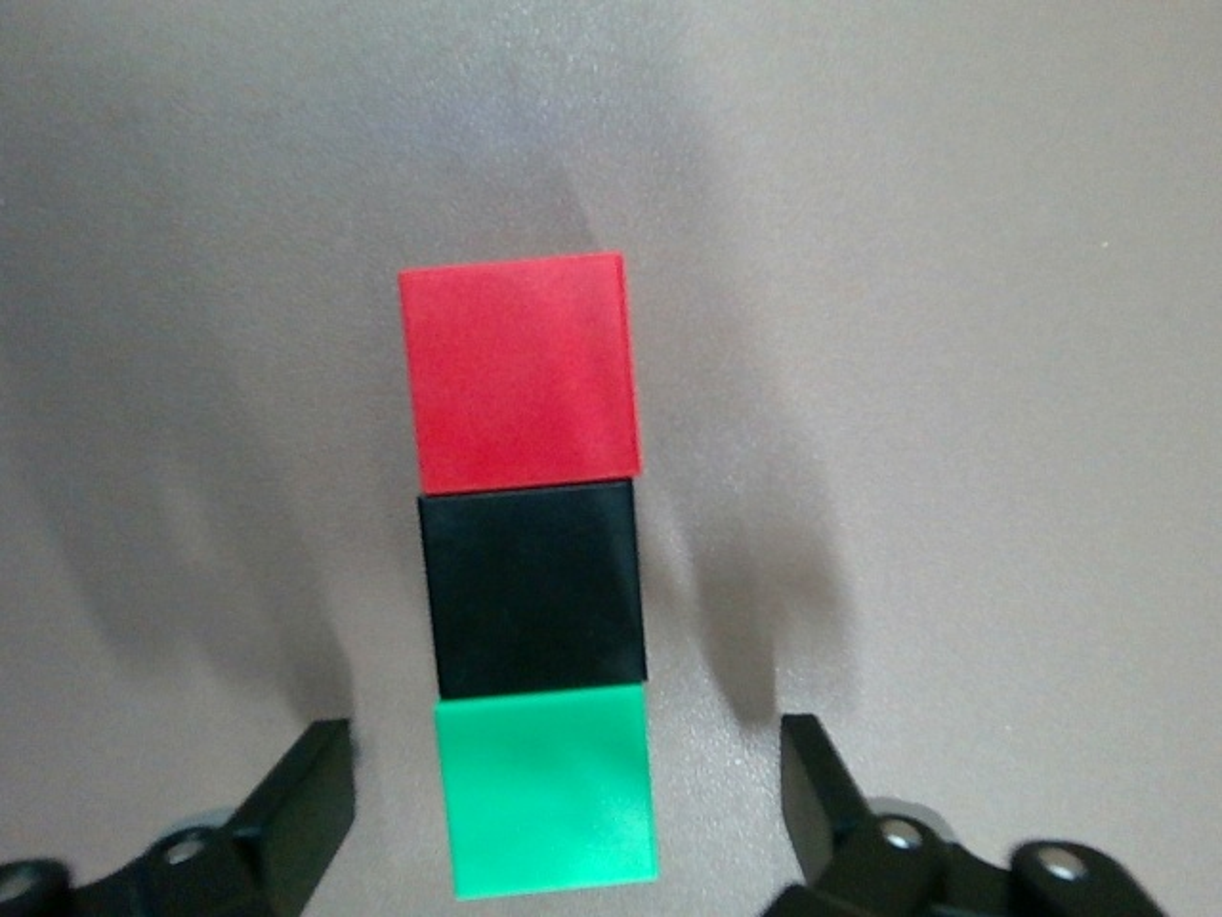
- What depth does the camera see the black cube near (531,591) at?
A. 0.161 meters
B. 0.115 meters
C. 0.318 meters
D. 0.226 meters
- B.
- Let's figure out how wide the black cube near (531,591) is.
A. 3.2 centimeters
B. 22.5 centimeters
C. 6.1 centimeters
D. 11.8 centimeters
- A.
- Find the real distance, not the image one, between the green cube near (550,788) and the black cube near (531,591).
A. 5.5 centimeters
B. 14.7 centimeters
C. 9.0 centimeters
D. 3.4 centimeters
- D.
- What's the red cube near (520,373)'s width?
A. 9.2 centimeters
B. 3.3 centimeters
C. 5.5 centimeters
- B.
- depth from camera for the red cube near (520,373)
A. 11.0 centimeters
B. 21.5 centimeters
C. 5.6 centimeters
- A.
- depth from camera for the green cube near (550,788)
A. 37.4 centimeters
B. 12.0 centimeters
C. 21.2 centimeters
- B.
